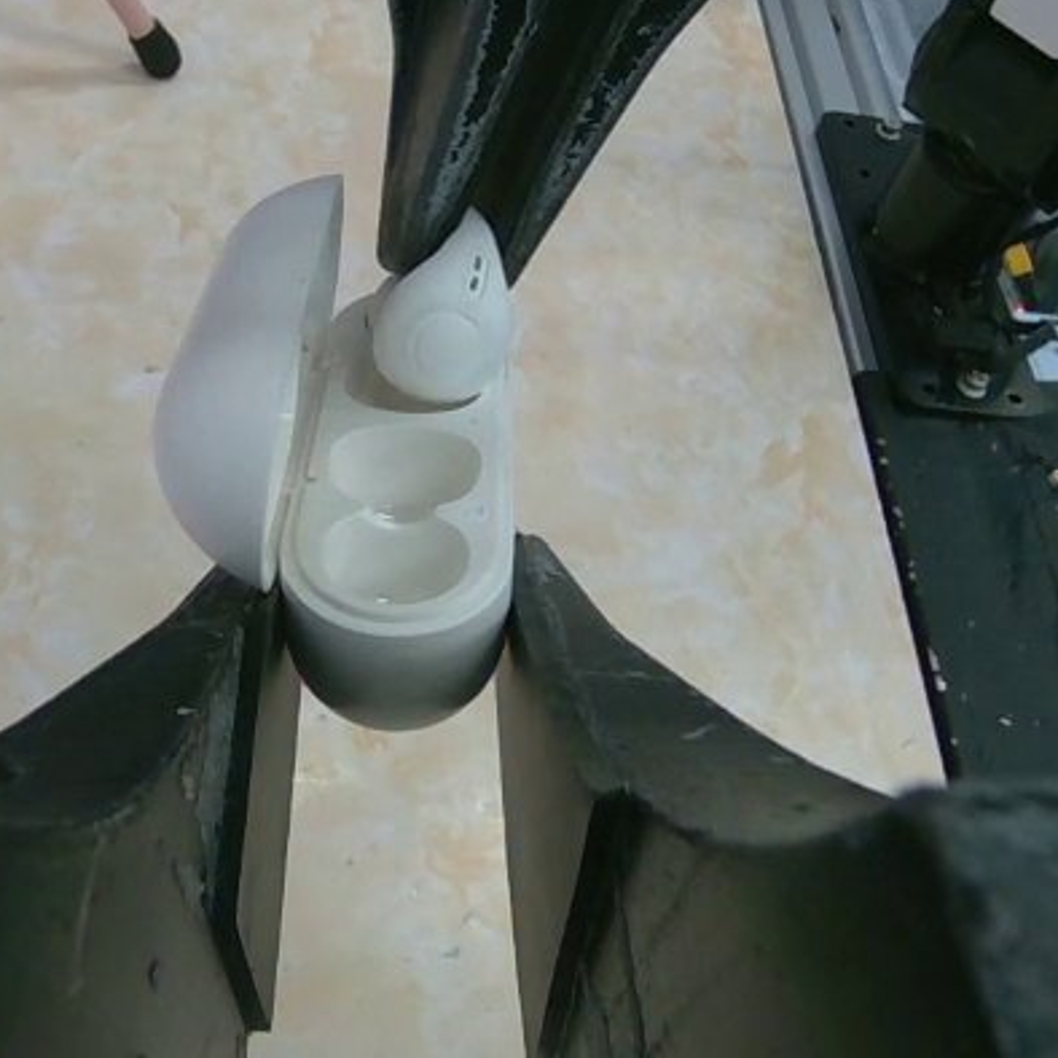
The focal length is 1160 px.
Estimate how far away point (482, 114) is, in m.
0.127
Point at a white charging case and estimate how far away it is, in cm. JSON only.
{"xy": [337, 487], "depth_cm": 12.3}
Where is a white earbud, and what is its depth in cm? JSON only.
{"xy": [441, 312], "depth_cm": 13.4}
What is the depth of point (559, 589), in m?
0.127
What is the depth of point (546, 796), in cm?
10.8
